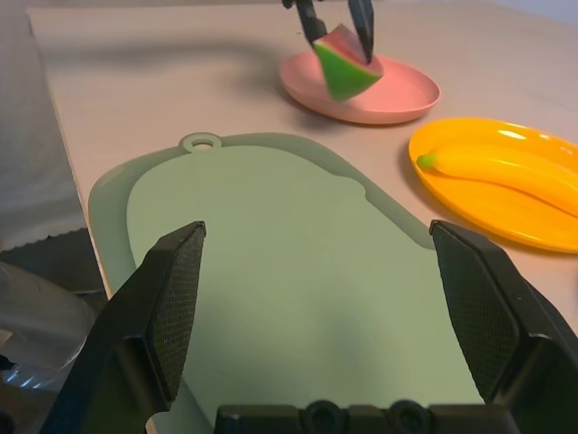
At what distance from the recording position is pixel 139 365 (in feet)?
0.262

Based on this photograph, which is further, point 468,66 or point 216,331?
point 468,66

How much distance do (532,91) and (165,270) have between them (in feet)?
1.889

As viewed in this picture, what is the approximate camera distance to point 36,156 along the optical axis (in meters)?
1.066

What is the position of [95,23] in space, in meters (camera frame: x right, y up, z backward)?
(-0.296, 0.296, -0.592)

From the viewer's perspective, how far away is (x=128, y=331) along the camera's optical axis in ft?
0.254

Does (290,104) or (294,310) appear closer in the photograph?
(294,310)

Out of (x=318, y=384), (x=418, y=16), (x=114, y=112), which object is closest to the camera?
(x=318, y=384)

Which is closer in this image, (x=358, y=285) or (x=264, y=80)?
(x=358, y=285)

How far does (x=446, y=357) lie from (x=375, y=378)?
4.4cm

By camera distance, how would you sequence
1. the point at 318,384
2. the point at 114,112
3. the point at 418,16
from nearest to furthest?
the point at 318,384 → the point at 114,112 → the point at 418,16

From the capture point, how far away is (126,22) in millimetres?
606

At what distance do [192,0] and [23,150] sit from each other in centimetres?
60.2

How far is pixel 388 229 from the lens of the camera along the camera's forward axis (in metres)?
0.295

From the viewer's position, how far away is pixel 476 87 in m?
0.512

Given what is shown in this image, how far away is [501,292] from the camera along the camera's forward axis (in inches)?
3.54

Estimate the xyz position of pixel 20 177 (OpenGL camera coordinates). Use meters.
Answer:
(-0.745, 0.108, -1.077)

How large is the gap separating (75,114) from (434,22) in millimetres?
681

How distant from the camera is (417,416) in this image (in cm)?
6.3

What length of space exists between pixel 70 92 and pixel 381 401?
1.384 ft

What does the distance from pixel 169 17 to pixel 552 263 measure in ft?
2.107

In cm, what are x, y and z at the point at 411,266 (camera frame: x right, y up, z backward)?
(8.3, -3.3, -26.9)

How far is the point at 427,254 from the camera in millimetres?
279
